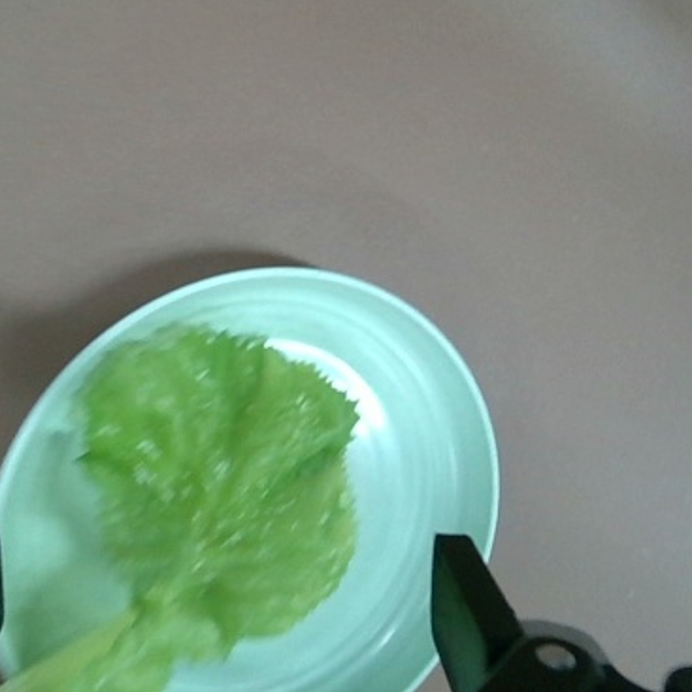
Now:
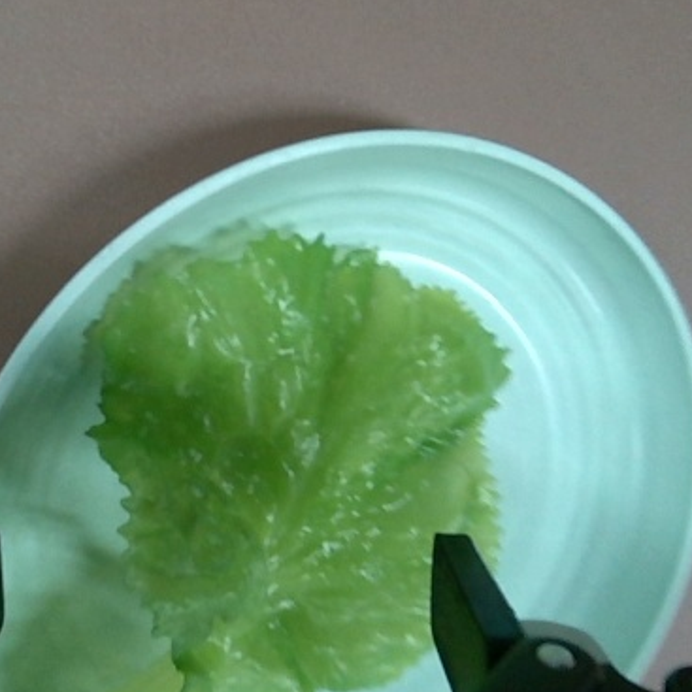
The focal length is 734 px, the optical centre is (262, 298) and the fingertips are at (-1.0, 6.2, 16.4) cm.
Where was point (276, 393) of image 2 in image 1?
[197, 433]
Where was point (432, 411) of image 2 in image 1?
[301, 442]
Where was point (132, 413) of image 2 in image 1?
[105, 447]
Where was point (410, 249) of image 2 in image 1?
[289, 335]
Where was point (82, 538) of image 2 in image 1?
[74, 526]
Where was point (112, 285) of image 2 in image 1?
[90, 367]
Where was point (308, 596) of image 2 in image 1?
[224, 570]
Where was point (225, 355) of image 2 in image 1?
[162, 410]
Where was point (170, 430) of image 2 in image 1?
[129, 458]
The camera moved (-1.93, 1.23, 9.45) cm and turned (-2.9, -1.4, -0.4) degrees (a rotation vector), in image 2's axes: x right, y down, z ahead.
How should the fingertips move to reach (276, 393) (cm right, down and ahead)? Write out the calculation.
In image 1: (197, 433)
Lens distortion: small
Without the rotation = (197, 433) rotated by (2.9, 1.4, 0.4) degrees = (215, 394)
Disparity in x = 215 - 276 = -61 px
Pixels from centre = 215 - 262 = -47 px
Depth = (focal length × move right - pixels from centre × move ahead) / disparity = (734 × (-1.93) - (-47) × 9.45) / (-61) = (-1416.62 - (-444.15)) / (-61) = -972.47 / (-61) = 15.9 cm
Right of the camera = (x - centre x) × depth / focal length = (276 - 262) × 15.9 / 734 = 0.3 cm
Down from the camera = (y - centre y) × depth / focal length = (393 - 298) × 15.9 / 734 = 2.1 cm
Offset = (right, down, depth) - fingertips = (0.3, 2.1, 15.9) - (-1.0, 6.2, 16.4) = (1.3, -4.1, -0.5) cm
Between the fingers? no
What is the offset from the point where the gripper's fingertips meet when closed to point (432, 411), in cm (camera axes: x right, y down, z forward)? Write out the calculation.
In image 1: (301, 442)
Lens distortion: small
Without the rotation = (301, 442) rotated by (2.9, 1.4, 0.4) degrees = (318, 404)
Disparity in x = 318 - 432 = -114 px
Pixels from centre = 318 - 262 = 56 px
Depth = (focal length × move right - pixels from centre × move ahead) / disparity = (734 × (-1.93) - 56 × 9.45) / (-114) = (-1416.62 - 529.2) / (-114) = -1945.82 / (-114) = 17.1 cm
Right of the camera = (x - centre x) × depth / focal length = (432 - 262) × 17.1 / 734 = 4.0 cm
Down from the camera = (y - centre y) × depth / focal length = (411 - 298) × 17.1 / 734 = 2.6 cm
Offset = (right, down, depth) - fingertips = (4.0, 2.6, 17.1) - (-1.0, 6.2, 16.4) = (5.0, -3.6, 0.7) cm
Between the fingers? no
